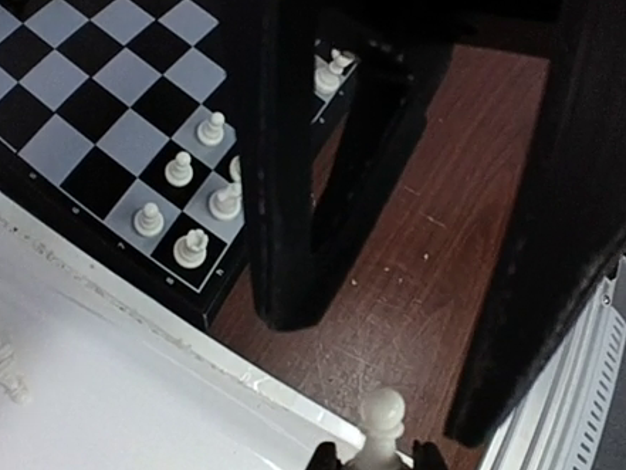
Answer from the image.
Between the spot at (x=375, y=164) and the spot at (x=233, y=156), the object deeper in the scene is the spot at (x=233, y=156).
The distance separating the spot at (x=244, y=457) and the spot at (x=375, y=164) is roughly 20 cm.
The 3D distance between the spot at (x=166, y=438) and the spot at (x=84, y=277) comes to 11 cm.
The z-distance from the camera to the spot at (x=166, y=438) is 23 cm.
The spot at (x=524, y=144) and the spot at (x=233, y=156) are 30 cm apart.
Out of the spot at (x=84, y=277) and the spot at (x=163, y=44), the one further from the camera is the spot at (x=163, y=44).
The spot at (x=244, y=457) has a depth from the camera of 24 cm.
